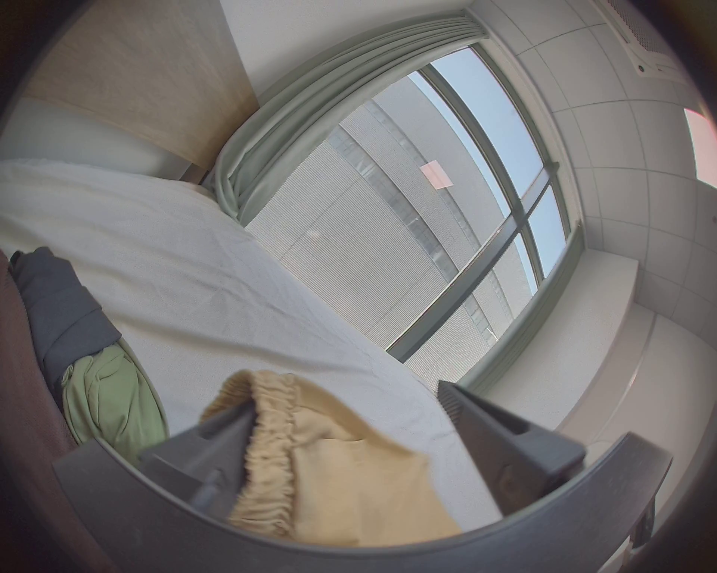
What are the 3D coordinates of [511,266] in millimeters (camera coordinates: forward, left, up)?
(1415, -1334, 173)

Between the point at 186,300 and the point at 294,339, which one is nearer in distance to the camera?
the point at 186,300

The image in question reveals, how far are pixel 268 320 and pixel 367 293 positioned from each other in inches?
33.81

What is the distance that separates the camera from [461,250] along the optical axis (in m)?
1.341

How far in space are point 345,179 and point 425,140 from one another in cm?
62.6

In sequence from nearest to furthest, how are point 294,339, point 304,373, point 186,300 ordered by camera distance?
point 186,300 < point 304,373 < point 294,339

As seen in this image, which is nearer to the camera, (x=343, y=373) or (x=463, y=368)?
(x=343, y=373)

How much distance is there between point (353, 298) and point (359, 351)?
46.7cm

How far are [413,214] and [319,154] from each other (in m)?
0.673

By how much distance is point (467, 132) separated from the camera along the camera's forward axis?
1090 mm

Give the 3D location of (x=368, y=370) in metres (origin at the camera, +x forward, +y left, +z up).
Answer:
(0.700, -0.037, -0.321)

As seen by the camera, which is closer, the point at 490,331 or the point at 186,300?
the point at 186,300

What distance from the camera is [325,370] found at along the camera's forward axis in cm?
47.0

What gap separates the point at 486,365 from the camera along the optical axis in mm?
1452

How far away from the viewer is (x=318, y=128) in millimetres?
742

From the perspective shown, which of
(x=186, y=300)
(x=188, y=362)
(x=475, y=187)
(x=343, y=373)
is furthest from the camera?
(x=475, y=187)

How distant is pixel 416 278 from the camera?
1.313 meters

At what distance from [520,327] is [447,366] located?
79.0cm

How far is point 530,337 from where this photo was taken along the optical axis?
1.525 metres

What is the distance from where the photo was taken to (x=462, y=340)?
4.781ft

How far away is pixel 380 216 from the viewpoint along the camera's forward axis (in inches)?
44.38

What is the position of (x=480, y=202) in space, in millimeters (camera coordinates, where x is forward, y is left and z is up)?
(1272, -948, 653)

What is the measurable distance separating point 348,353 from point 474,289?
1.158 metres
